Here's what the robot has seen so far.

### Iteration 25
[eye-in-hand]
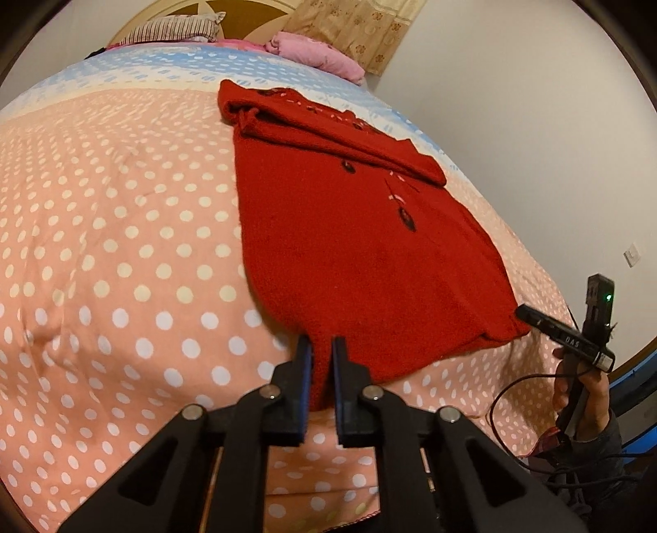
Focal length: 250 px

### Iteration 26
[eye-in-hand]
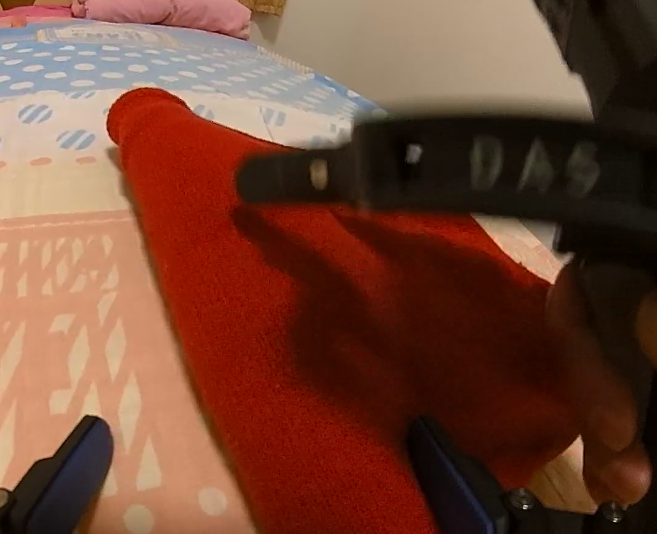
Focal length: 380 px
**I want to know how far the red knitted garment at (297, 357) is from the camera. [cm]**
10.6

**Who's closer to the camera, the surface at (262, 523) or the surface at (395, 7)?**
surface at (262, 523)

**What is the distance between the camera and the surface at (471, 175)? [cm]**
5.5

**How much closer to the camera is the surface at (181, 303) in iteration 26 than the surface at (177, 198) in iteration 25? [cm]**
2.4

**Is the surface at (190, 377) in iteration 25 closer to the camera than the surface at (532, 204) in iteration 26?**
no

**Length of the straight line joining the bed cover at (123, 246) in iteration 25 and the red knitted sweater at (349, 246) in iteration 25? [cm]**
15.1

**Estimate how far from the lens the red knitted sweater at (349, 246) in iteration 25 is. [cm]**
18.1

